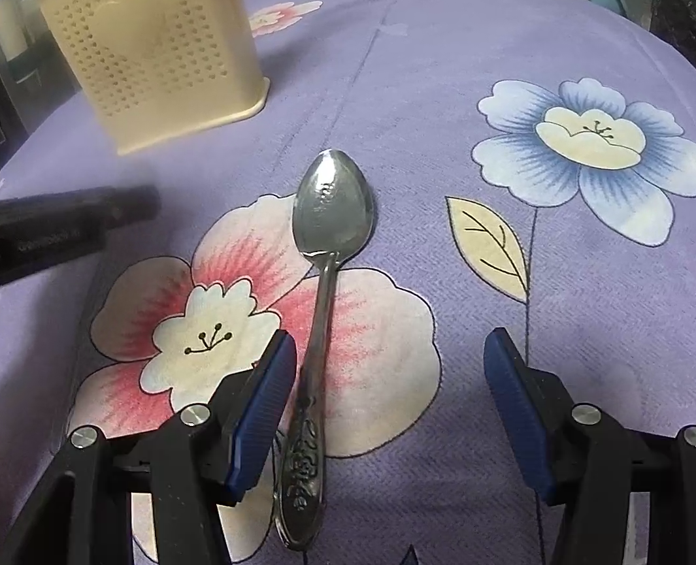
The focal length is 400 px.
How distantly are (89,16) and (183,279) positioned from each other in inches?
7.68

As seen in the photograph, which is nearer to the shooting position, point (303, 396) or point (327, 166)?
point (303, 396)

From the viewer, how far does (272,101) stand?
0.271 meters

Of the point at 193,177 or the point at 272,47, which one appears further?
the point at 272,47

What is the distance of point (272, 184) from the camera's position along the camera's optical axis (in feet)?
0.687

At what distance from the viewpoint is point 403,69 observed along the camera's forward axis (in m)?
0.261

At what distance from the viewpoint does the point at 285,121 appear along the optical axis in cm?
24.8

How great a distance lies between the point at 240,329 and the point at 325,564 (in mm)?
95

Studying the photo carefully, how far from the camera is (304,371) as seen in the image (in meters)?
0.139

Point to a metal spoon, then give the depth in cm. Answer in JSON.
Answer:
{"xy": [323, 270], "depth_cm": 16.3}

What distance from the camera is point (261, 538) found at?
4.28 inches

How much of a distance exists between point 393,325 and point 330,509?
0.069 metres

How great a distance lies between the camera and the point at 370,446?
121 mm

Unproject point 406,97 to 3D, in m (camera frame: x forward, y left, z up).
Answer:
(0.236, -0.036, 0.118)

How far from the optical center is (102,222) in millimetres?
125

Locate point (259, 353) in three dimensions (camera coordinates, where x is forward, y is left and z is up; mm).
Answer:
(150, 34, -27)

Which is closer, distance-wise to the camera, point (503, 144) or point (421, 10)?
point (503, 144)

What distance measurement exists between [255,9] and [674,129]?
0.545 metres
